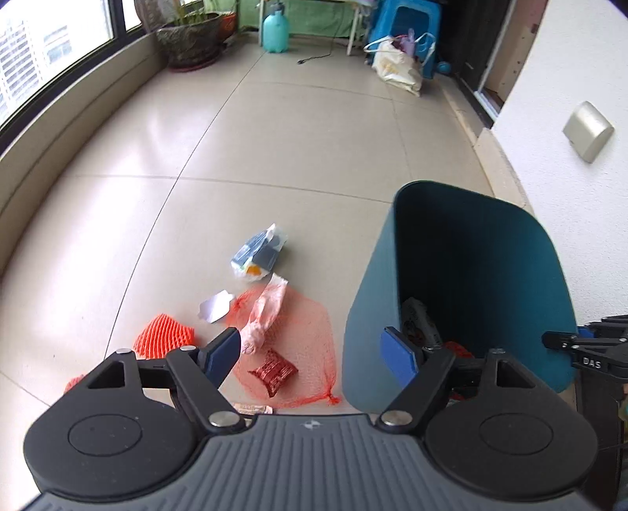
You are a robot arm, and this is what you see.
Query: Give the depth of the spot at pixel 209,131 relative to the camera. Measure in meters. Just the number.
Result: 0.771
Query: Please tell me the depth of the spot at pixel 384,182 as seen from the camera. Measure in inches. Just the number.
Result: 28.2
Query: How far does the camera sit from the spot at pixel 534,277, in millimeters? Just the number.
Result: 292
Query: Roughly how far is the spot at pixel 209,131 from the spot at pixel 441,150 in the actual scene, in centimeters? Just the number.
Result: 73.1
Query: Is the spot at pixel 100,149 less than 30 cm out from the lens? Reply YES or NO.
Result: NO.
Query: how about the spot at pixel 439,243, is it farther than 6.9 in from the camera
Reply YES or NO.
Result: YES.
